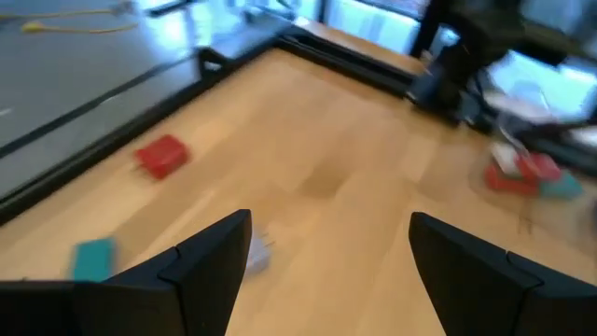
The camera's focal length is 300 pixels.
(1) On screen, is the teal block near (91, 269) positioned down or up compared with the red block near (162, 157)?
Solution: Down.
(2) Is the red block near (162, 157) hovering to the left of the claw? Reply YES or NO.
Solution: YES.
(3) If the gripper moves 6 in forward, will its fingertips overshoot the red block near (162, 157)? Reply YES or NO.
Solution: NO.
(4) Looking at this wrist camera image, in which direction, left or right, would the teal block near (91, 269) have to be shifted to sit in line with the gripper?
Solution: Right.
